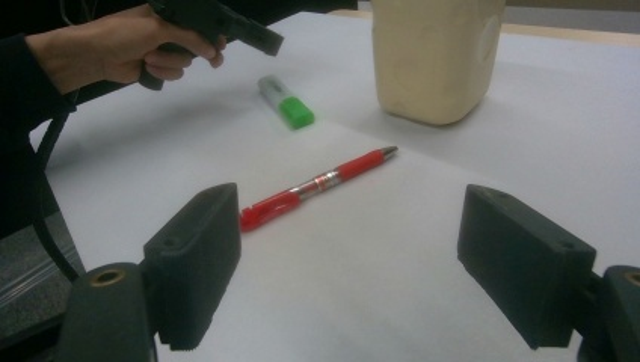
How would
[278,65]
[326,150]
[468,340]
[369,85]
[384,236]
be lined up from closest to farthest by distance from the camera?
[468,340], [384,236], [326,150], [369,85], [278,65]

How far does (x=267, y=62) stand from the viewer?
46.6 centimetres

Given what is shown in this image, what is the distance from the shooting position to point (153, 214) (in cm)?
25.8

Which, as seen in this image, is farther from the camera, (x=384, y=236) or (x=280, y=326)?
(x=384, y=236)

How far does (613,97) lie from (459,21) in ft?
0.564

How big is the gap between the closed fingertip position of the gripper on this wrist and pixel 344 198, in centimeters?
12.6

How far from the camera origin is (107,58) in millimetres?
304

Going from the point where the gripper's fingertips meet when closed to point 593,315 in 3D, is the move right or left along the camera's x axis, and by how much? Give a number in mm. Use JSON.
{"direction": "right", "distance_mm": 45}

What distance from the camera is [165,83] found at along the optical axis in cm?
46.8

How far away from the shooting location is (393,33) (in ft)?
0.825

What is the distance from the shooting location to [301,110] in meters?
0.319

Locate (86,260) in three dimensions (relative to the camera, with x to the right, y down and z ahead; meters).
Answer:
(-0.166, 0.057, 0.232)

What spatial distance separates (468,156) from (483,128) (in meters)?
0.041

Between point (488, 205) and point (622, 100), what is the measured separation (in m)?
0.292

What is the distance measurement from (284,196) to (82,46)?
9.36 inches

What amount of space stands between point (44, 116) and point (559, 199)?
434 millimetres

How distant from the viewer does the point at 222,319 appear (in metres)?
0.182

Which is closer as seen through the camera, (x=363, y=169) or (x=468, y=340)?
(x=468, y=340)

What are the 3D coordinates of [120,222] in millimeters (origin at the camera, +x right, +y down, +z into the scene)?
(-157, 33, 257)

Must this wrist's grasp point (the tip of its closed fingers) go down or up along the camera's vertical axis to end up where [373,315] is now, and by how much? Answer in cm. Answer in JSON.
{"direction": "down", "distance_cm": 6.4}

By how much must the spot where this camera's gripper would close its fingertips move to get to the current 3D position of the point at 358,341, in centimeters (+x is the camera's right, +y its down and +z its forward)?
(1.0, 7.3, 4.9)

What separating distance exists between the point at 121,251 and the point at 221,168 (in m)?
0.101

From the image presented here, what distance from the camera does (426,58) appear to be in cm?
24.4

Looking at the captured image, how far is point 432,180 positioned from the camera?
0.238 metres

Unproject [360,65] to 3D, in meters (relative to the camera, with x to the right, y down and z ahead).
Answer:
(0.051, -0.144, 0.409)

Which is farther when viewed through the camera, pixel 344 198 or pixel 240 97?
pixel 240 97

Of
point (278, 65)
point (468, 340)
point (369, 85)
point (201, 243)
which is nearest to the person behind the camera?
point (201, 243)
